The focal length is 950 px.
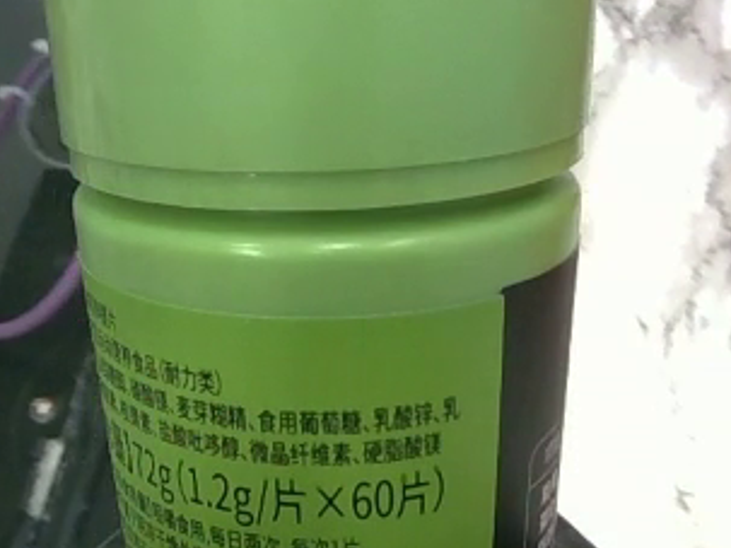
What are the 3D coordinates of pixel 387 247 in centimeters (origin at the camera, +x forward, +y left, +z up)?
(7.4, -0.2, 0.2)

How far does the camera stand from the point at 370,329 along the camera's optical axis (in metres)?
0.076

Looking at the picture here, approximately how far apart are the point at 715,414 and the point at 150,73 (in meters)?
0.339

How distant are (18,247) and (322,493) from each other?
0.439m

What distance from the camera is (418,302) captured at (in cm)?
7.6

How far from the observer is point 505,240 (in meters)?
0.079

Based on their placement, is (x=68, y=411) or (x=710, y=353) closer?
(x=710, y=353)

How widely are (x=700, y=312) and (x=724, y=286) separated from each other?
16mm

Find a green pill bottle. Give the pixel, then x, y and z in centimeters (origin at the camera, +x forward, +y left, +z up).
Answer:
(314, 300), at (7.5, 0.4, -0.2)

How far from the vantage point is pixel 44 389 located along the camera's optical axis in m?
0.434

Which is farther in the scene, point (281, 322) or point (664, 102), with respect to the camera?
point (664, 102)

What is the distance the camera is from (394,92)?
71 mm

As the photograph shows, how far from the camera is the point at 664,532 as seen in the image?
345mm

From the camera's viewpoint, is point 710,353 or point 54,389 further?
point 54,389

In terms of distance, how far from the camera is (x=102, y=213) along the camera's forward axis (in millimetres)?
81

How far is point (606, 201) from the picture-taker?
0.431 metres

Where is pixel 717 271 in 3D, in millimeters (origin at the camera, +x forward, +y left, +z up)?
(401, -150, 1)

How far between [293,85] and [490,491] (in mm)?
40
